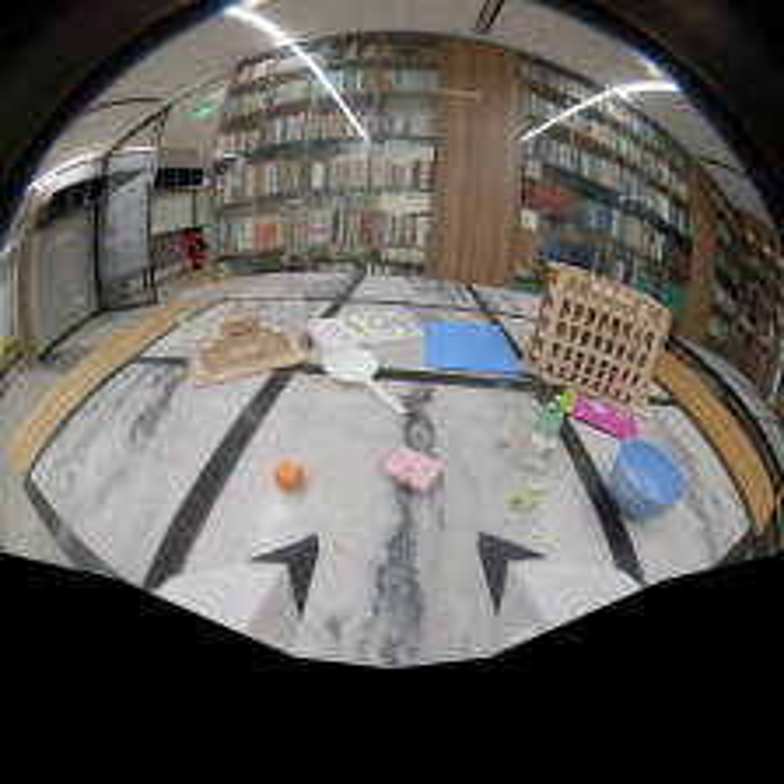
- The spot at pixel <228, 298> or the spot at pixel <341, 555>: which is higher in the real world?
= spot at pixel <228, 298>
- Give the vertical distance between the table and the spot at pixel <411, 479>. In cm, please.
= 1.9
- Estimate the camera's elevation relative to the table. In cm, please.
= 30.8
